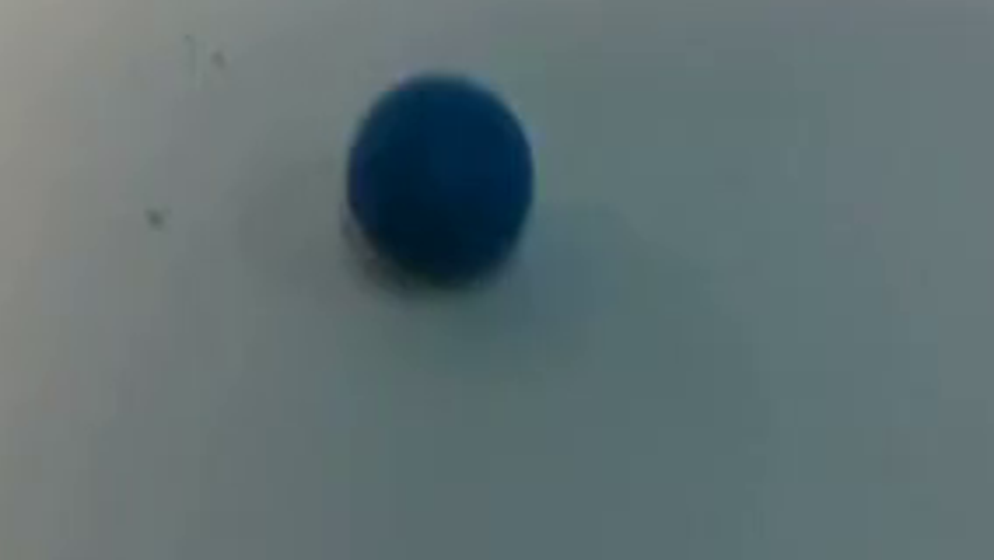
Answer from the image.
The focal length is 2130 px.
Can I get the width of the ball?

4.0cm

